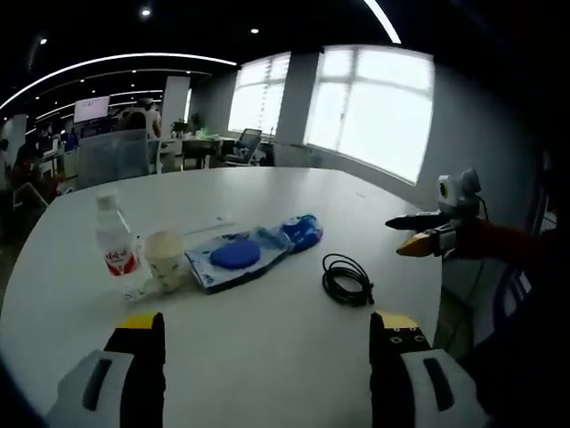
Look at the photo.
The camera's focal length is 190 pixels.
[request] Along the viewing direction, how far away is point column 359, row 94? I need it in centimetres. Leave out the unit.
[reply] 170.0
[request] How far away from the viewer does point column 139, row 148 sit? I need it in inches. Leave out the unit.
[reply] 32.9
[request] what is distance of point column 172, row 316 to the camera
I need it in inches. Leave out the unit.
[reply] 9.3
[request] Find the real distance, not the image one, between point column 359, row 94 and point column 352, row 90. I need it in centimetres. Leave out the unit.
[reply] 12.5
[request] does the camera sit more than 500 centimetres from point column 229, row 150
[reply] no
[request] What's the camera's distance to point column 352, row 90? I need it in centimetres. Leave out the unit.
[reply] 174.6
